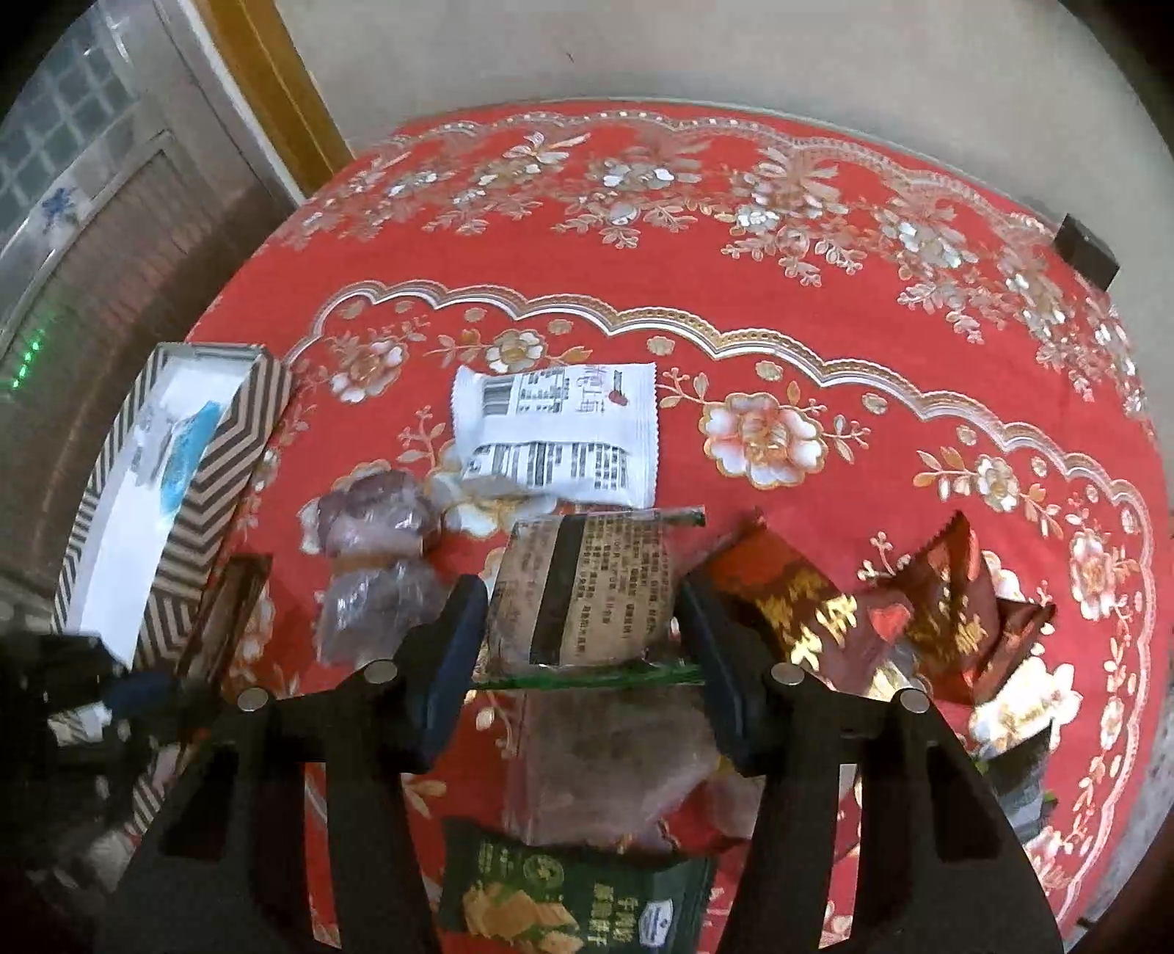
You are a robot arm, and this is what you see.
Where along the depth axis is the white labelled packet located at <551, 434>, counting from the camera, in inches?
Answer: 6.5
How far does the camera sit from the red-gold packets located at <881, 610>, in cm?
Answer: 9.8
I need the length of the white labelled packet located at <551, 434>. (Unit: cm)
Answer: 7.8
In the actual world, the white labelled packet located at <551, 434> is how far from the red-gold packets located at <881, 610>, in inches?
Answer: 4.9
